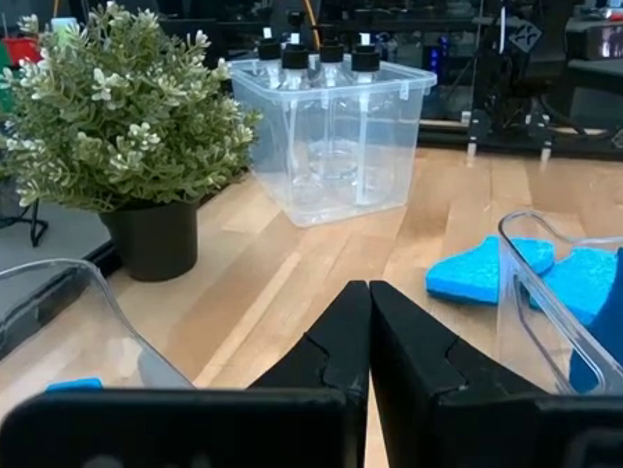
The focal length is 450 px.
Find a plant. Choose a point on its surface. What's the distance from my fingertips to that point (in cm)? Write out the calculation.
Where the fingertips would meet: at (369, 302), depth ≈ 11.0 cm
Plant: at (126, 136), depth ≈ 30.1 cm
Forward = object depth - fingertip depth = 30.1 - 11.0 = 19.1 cm
Right of the fingertips ≈ -14.5 cm
Down from the fingertips ≈ -7.7 cm
Straight-line distance = √(forward² + right² + down²) = √(19.1² + (-14.5)² + (-7.7)²) = 25.2 cm
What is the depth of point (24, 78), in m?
0.29
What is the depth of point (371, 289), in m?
0.10
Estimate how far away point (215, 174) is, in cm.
35.0
